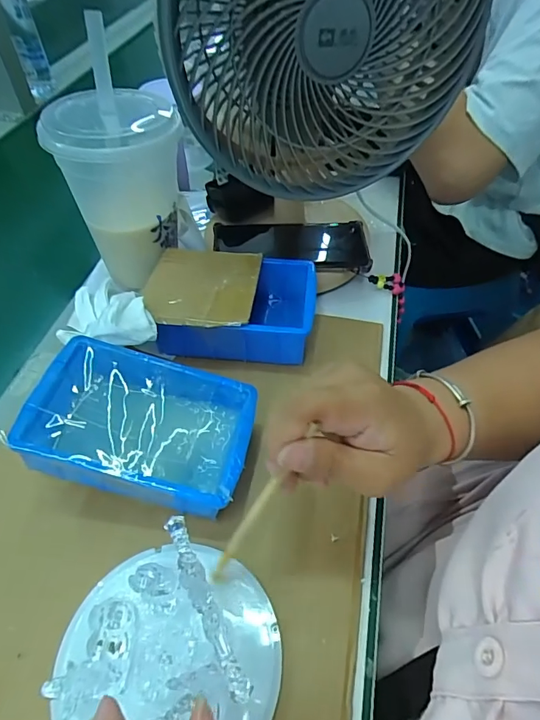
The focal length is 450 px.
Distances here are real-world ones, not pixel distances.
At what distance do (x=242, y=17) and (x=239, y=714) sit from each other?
0.409 metres

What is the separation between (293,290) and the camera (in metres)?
0.445

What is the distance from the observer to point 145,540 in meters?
0.316

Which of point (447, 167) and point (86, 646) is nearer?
point (86, 646)

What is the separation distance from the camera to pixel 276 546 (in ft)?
1.022

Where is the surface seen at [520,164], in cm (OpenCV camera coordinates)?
(28.7, -22.3, 51.2)

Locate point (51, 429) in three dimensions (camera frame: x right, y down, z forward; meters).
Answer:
(-0.139, 0.045, 0.286)

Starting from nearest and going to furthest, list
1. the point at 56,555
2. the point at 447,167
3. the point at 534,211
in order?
the point at 56,555
the point at 447,167
the point at 534,211

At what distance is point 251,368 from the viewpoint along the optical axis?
41.5 centimetres

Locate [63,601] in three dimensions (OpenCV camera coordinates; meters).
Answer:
(-0.136, 0.159, 0.296)

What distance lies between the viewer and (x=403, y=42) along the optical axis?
315 millimetres

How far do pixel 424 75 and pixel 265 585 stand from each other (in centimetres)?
37.9

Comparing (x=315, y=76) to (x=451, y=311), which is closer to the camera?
(x=315, y=76)

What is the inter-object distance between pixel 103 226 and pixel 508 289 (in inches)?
32.33

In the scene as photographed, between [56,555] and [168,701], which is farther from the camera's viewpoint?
[56,555]

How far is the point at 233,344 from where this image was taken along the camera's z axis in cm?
40.0

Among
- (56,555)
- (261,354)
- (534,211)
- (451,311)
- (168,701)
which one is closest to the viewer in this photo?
(168,701)

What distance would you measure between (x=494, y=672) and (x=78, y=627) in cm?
22.5

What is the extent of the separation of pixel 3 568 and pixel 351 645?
0.775 ft

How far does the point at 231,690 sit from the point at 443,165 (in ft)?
1.605

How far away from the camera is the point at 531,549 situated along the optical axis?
192mm

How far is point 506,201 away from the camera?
0.711 m

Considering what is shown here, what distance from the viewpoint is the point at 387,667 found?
0.307 metres
